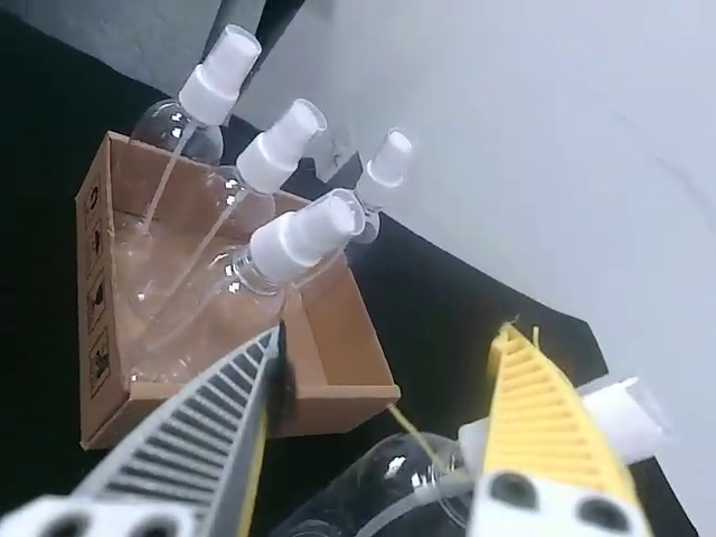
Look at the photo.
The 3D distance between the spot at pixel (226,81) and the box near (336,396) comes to 17.1 centimetres.
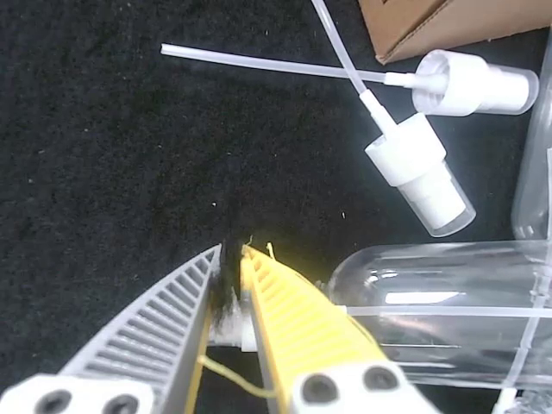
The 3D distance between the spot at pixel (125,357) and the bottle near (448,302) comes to 9.5 centimetres.
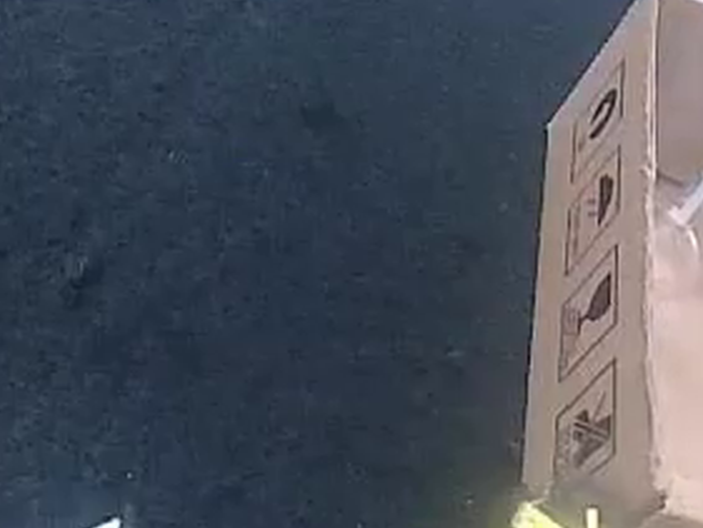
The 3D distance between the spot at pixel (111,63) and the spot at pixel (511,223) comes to 11.7 centimetres.
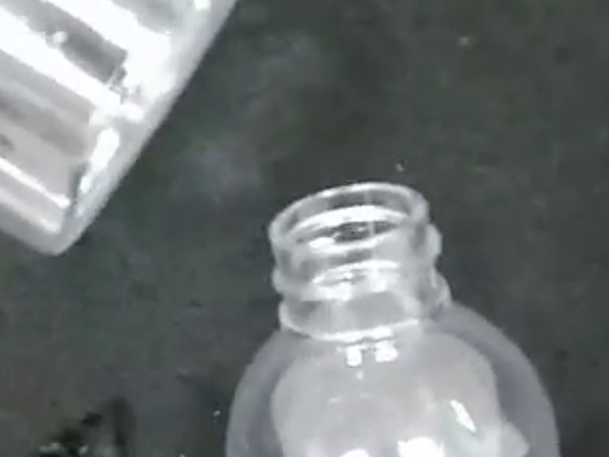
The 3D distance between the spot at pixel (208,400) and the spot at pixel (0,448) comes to 3.6 centimetres.
